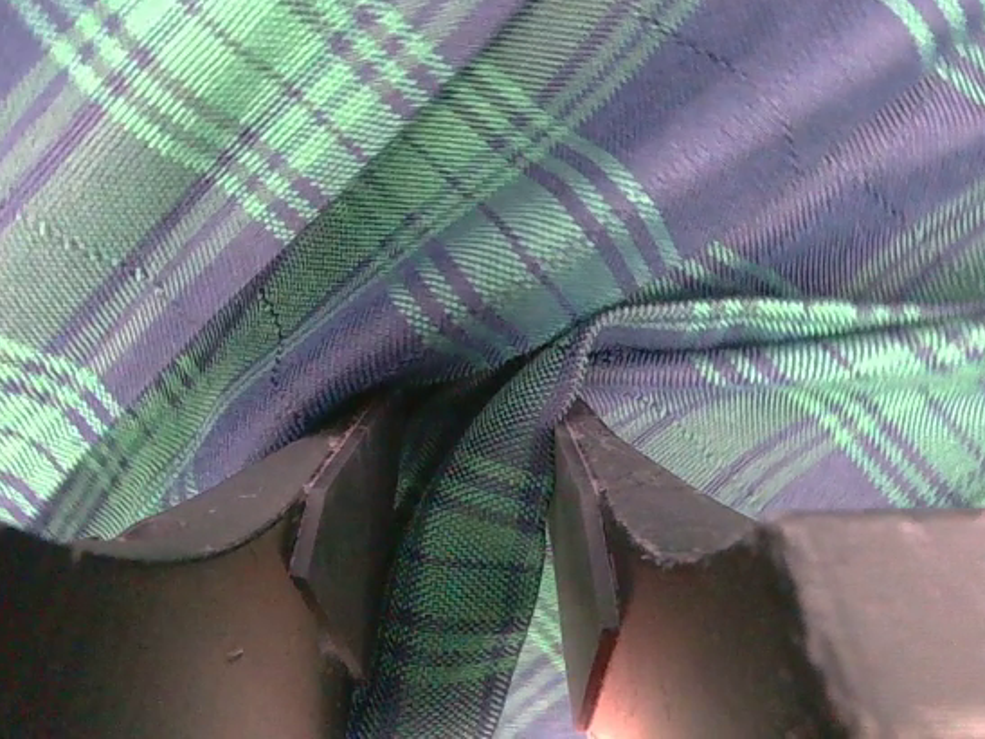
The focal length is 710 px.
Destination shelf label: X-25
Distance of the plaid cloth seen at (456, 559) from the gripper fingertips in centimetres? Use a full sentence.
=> Measured at the fingertips, my distance to the plaid cloth seen at (456, 559) is 3.7 centimetres.
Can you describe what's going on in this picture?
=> A close-up view shows green and purple-blue plaid fabric filling most of the frame. Two dark gripper jaws reach in from the bottom, with a raised fold of the fabric running between them.
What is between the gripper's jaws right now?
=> A fold of plaid fabric
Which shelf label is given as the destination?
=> The destination shelf label is X-25.
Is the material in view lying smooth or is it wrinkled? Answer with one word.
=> Wrinkled
